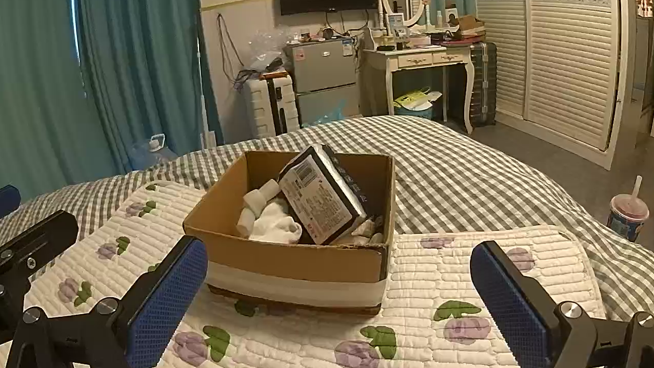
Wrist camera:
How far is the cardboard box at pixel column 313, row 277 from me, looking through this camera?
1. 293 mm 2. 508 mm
1.
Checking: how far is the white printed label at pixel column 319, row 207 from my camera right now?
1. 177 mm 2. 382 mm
2.
